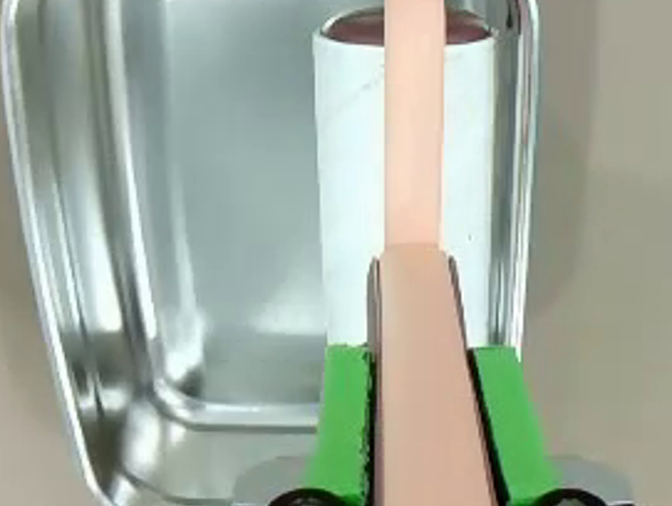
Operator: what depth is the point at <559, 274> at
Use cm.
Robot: 28.4 centimetres
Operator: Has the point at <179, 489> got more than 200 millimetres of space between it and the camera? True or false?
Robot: true
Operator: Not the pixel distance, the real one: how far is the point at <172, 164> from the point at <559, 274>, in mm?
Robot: 127 millimetres
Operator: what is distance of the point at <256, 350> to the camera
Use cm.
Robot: 30.2 centimetres
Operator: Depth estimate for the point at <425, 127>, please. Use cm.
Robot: 17.0 centimetres
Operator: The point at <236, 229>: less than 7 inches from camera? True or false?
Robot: false
